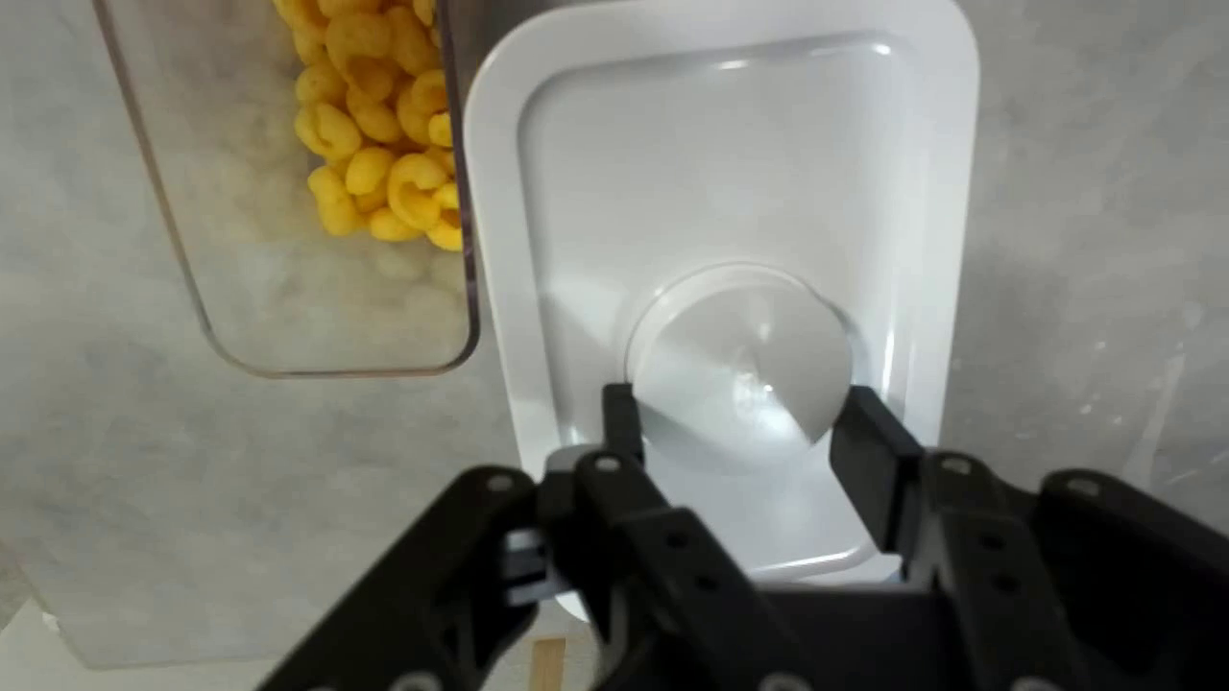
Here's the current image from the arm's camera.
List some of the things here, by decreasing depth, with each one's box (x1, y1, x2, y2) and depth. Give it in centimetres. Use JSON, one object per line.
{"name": "yellow puffed snack", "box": [370, 207, 424, 242], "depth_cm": 35.9}
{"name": "clear plastic container", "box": [95, 0, 478, 376], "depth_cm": 35.7}
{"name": "yellow puffed snack", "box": [308, 166, 364, 236], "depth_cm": 35.5}
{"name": "yellow puffed snack", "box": [354, 185, 388, 214], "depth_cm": 35.5}
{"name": "yellow puffed snack", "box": [426, 210, 464, 252], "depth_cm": 35.2}
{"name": "yellow puffed snack", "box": [345, 147, 395, 195], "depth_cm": 34.5}
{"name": "yellow puffed snack", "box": [295, 103, 362, 160], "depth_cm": 34.4}
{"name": "yellow puffed snack", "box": [295, 61, 348, 105], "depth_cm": 34.3}
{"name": "yellow puffed snack", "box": [292, 31, 328, 65], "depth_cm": 34.2}
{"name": "yellow puffed snack", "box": [433, 182, 459, 210], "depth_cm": 34.2}
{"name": "yellow puffed snack", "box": [346, 87, 404, 144], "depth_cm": 34.0}
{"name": "yellow puffed snack", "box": [397, 86, 431, 147], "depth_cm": 33.7}
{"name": "yellow puffed snack", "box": [428, 112, 452, 148], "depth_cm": 33.5}
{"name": "yellow puffed snack", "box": [409, 69, 447, 114], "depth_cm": 33.5}
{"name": "yellow puffed snack", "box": [325, 13, 398, 101], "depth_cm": 33.2}
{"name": "yellow puffed snack", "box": [386, 6, 440, 76], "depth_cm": 33.2}

